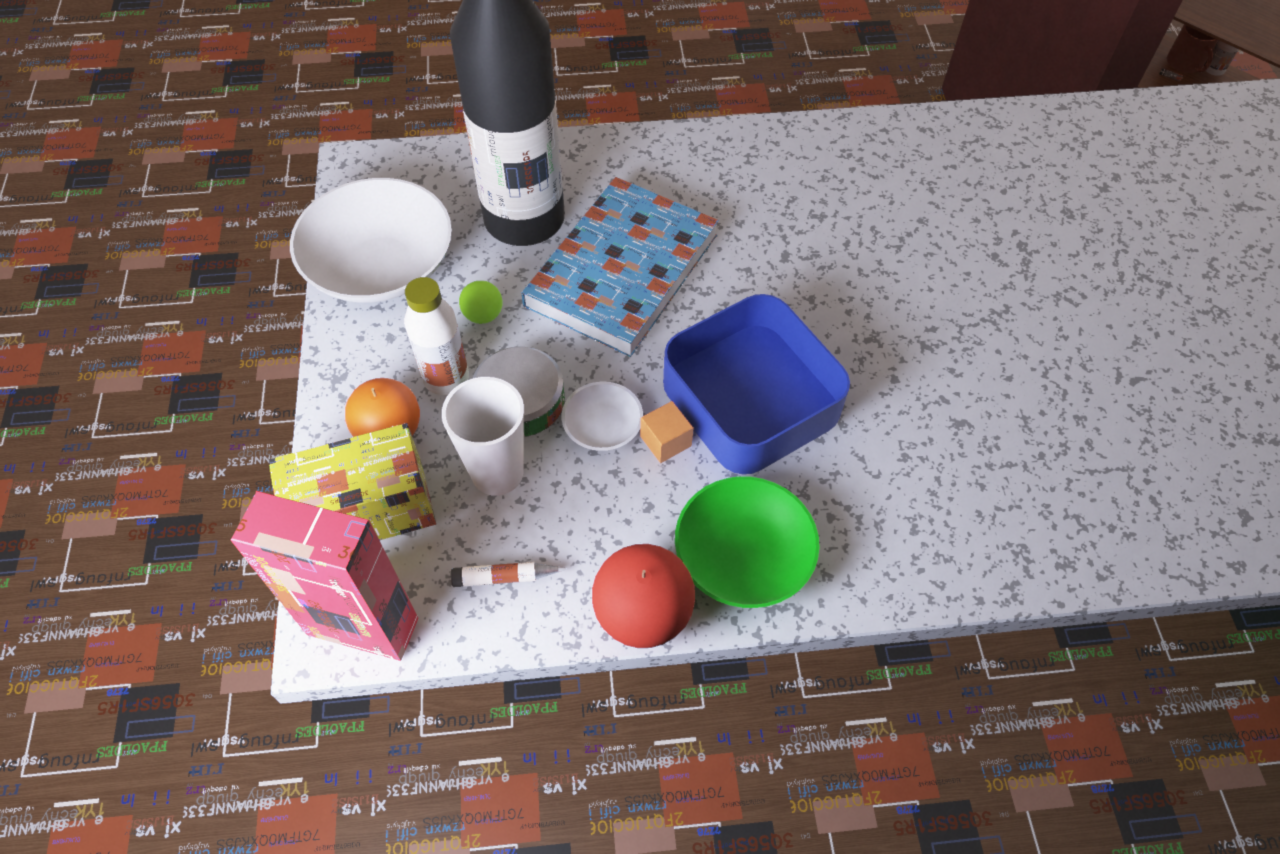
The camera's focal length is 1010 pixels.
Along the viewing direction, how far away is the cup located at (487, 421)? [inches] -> 35.4 inches.
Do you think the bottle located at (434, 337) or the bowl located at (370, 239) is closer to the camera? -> The bottle.
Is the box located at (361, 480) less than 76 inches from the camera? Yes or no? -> Yes.
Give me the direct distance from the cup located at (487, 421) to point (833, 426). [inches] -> 12.7 inches.
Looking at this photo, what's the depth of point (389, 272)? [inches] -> 41.2 inches.
